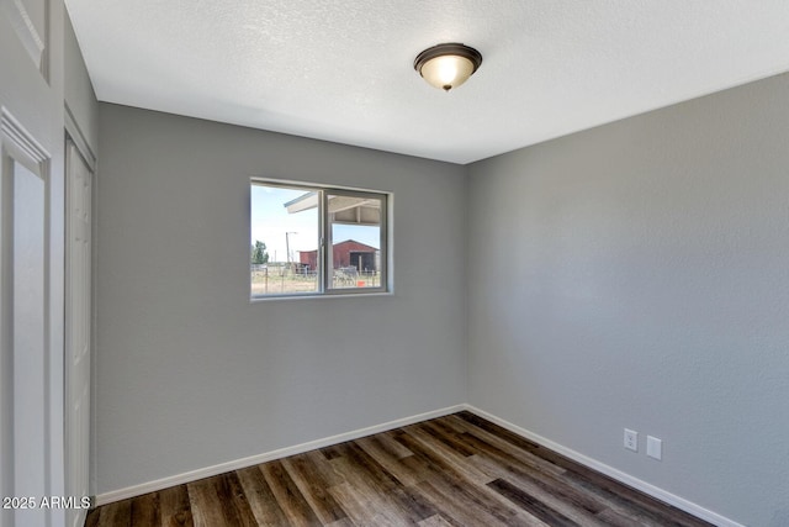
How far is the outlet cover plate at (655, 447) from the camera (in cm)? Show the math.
Edges: (654, 436), (654, 459)
True size ~ 13.8 cm
Size in the image = 459 - 436 = 23 px
Focal length ~ 390 px
Depth = focal length * true size / size in the image = 390 * 13.8 / 23 = 234.0 cm
